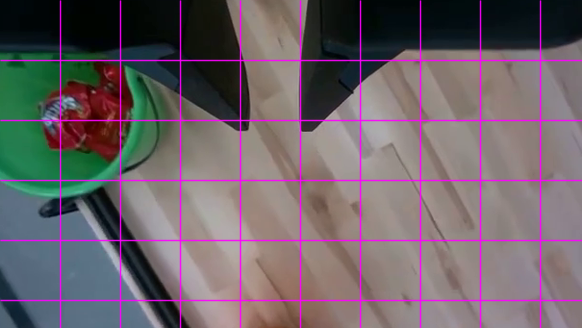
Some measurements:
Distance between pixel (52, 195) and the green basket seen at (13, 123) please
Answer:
10.0 cm.
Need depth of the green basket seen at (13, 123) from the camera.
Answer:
31.7 cm.
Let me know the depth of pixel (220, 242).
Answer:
41.9 cm.
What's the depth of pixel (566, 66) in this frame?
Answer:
39.3 cm.
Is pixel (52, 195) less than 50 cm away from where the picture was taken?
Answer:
Yes.
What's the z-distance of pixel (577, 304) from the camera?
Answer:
41.2 cm.
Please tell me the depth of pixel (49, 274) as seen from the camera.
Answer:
130.3 cm.
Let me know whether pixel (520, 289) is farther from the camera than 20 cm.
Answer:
Yes.
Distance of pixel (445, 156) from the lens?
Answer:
40.4 cm.
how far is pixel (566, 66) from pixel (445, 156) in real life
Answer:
19.2 cm.
